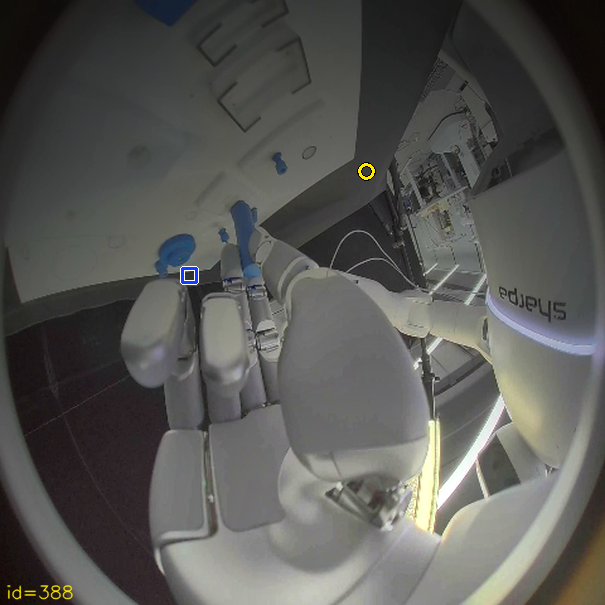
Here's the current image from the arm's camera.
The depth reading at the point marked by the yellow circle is 35.5 cm.
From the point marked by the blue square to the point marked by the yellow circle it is 48.1 cm.
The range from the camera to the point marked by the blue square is 36.4 cm.
